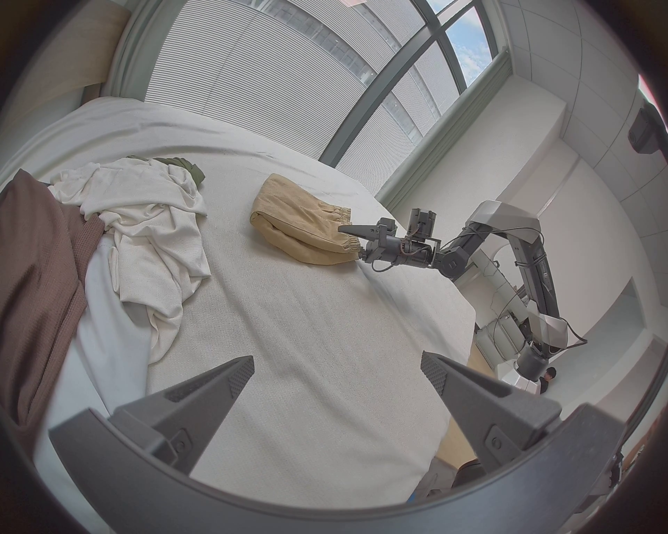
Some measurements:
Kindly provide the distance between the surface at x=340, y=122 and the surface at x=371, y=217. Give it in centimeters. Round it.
97
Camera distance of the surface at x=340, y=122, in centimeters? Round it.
118
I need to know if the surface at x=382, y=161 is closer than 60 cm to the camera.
no
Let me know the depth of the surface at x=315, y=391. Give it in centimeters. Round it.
18
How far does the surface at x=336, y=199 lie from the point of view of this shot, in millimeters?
716
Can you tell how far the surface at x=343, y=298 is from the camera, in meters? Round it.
0.32
